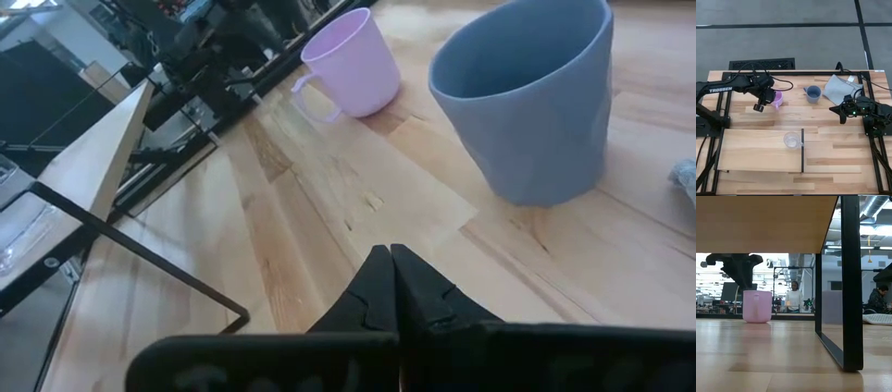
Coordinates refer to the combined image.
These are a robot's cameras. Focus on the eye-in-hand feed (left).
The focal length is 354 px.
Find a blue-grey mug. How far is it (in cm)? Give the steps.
Pixel: (533, 104)
Endpoints: (437, 103), (610, 103)
Size in the image = 610 − 437 = 173 px
Actual size ≈ 8.5 cm
Depth = focal length × actual size ÷ size in the image = 354 × 8.5 ÷ 173 = 17.4 cm
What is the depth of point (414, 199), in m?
0.287
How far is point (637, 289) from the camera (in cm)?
16.8
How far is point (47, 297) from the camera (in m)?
0.607
